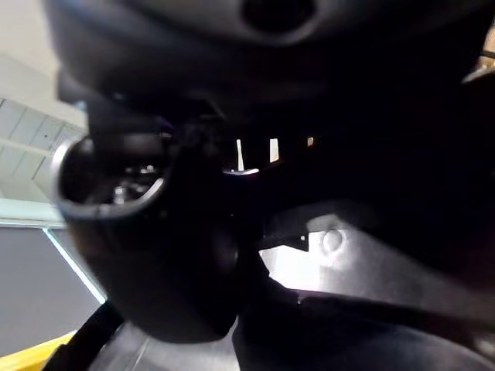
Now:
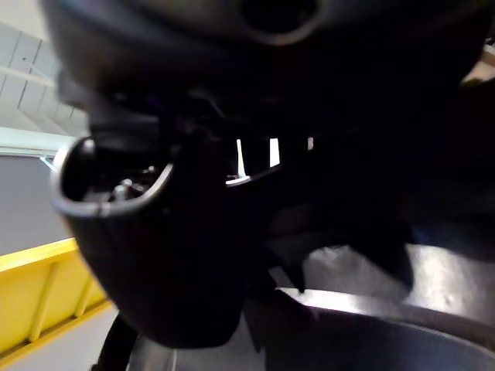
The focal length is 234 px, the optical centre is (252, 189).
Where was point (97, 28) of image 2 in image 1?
on the gripper
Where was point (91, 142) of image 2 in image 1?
on the gripper
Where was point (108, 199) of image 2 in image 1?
on the gripper
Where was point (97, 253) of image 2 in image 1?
on the gripper
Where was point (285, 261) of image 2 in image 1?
moved
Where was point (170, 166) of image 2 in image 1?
on the gripper
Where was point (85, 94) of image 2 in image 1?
on the gripper
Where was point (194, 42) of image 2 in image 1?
on the gripper
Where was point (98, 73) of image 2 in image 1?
on the gripper
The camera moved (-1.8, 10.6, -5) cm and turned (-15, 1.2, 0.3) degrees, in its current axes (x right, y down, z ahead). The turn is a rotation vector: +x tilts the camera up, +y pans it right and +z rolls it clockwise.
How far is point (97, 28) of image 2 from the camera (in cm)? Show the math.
Match in image 1: it moves with the camera, so can't triangulate
Estimated depth: about 4.8 cm
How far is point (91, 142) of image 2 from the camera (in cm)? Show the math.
Match in image 1: it moves with the camera, so can't triangulate
Estimated depth: about 6.5 cm
